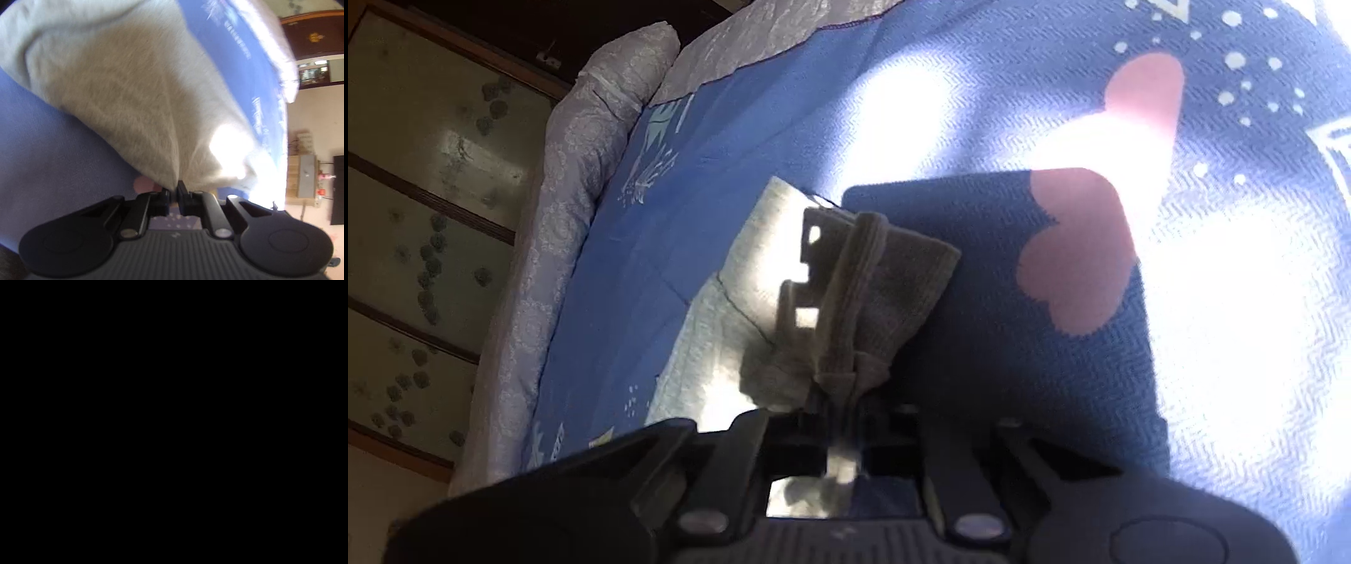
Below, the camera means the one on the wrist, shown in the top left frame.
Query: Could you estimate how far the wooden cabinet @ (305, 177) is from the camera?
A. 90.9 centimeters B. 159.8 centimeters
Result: A
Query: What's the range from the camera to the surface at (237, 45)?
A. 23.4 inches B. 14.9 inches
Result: B
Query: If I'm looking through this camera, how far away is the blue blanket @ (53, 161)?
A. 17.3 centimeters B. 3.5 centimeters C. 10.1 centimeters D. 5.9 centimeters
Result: C
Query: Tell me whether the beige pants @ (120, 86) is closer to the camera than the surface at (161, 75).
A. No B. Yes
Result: B
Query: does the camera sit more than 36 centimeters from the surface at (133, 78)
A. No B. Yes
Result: A
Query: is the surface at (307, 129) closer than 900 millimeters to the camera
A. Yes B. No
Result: B
